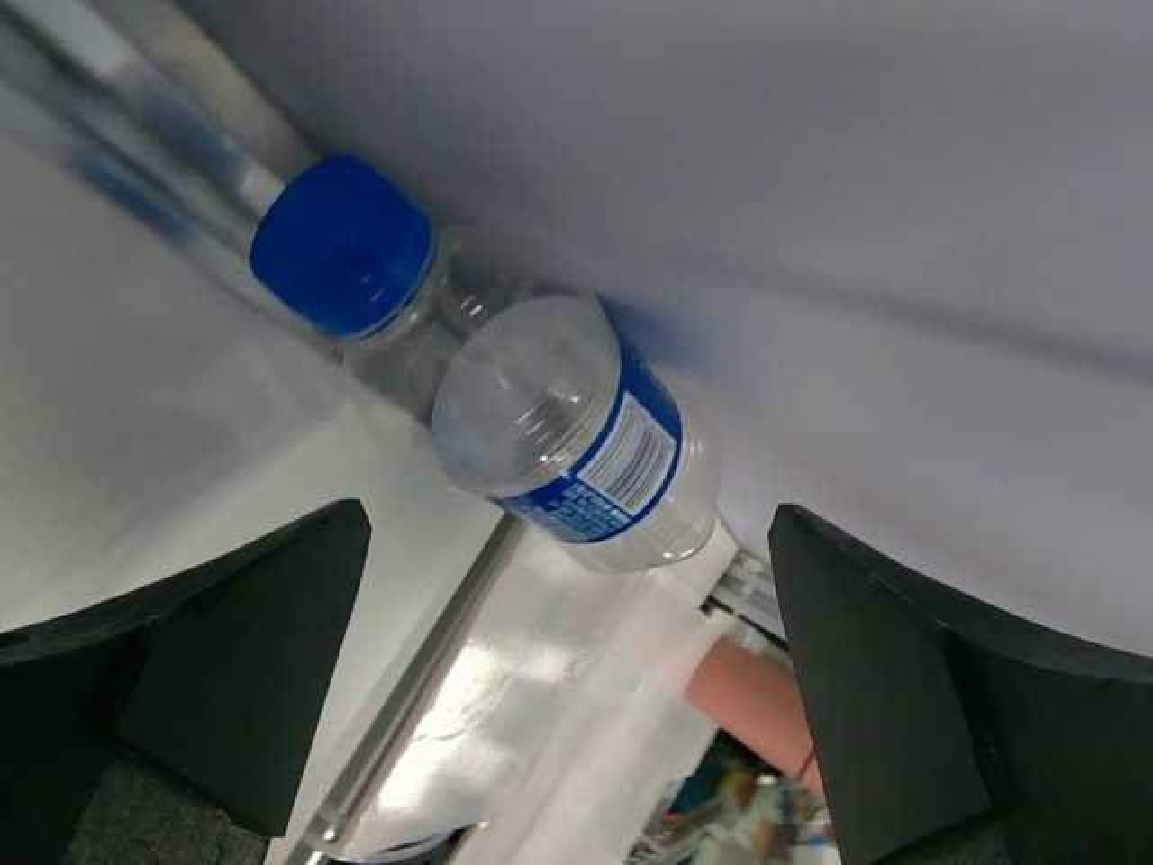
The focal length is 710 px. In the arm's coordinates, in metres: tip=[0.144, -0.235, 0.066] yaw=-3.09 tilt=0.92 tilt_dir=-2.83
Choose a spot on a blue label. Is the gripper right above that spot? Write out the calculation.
Blue label: at (604, 460)
Where the gripper would land: (372, 405)
Gap right in the image ≈ 0.024 m
Gap up in the image ≈ -0.004 m
Image right, in the arm's axes = (cos(yaw), sin(yaw)) = (cos(-3.09), sin(-3.09)) = (-0.999, -0.052)
Image up, in the arm's axes = (-sin(yaw), cos(yaw)) = (0.052, -0.999)
Move = gap right × image right + gap up × image up = 0.024 × (-0.999, -0.052) + (-0.004) × (0.052, -0.999) = (-0.024, 0.003) m
Target = tip + move = (0.144, -0.235) + (-0.024, 0.003) = (0.120, -0.232) m
Distance to move = √((-0.024)² + 0.003²) = 0.024 m
Lined up (within 0.02 m)? 0.024 ≥ 0.02, so no
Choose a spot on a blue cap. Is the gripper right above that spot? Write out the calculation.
Blue cap: at (343, 244)
Where the gripper would land: (372, 405)
Gap right in the image ≈ -0.015 m
Gap up in the image ≈ 0.056 m
Image right, in the arm's axes = (cos(yaw), sin(yaw)) = (cos(-3.09), sin(-3.09)) = (-0.999, -0.052)
Image up, in the arm's axes = (-sin(yaw), cos(yaw)) = (0.052, -0.999)
Move = gap right × image right + gap up × image up = -0.015 × (-0.999, -0.052) + 0.056 × (0.052, -0.999) = (0.018, -0.055) m
Target = tip + move = (0.144, -0.235) + (0.018, -0.055) = (0.162, -0.290) m
Distance to move = √(0.018² + (-0.055)²) = 0.058 m
Lined up (within 0.02 m)? 0.058 ≥ 0.02, so no
